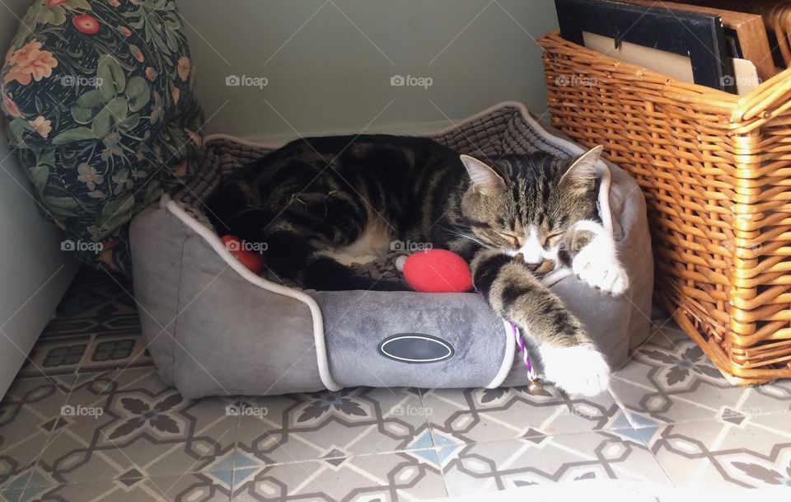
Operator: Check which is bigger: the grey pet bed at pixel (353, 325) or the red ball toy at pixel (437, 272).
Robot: The grey pet bed.
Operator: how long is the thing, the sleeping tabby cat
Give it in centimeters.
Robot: 44.5 centimeters.
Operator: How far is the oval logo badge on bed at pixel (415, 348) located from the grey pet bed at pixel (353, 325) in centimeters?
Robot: 6.5 centimeters.
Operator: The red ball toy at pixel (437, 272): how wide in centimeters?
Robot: 4.6 centimeters.
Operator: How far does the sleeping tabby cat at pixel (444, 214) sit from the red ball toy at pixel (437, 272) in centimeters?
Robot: 10.4 centimeters.
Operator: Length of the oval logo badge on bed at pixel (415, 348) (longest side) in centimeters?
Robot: 7.2 centimeters.
